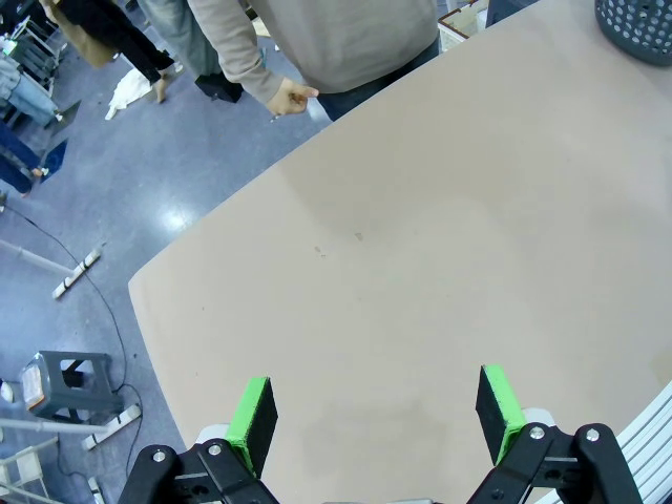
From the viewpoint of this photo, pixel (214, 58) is 1882 millimeters away.
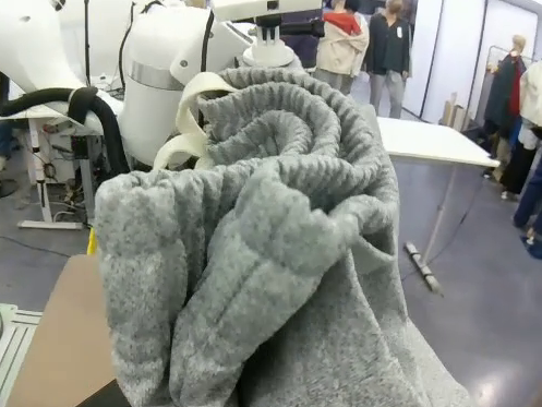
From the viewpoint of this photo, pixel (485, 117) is 3631 millimeters away.
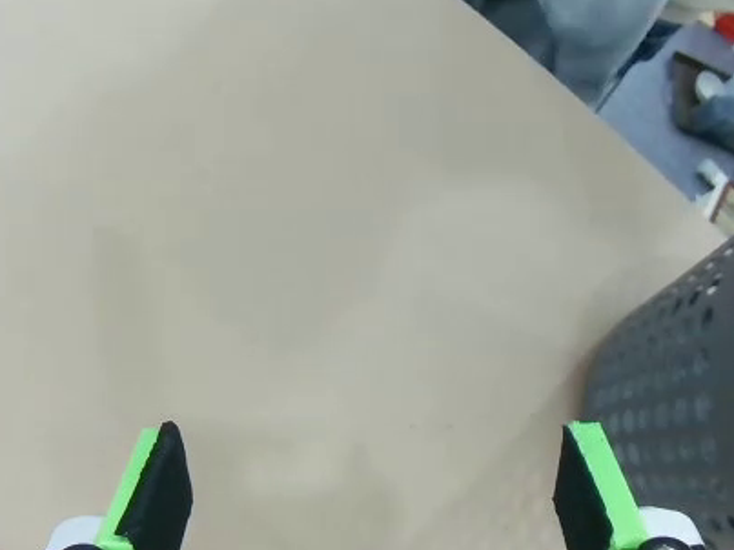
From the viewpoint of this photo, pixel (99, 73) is 460 millimeters away.
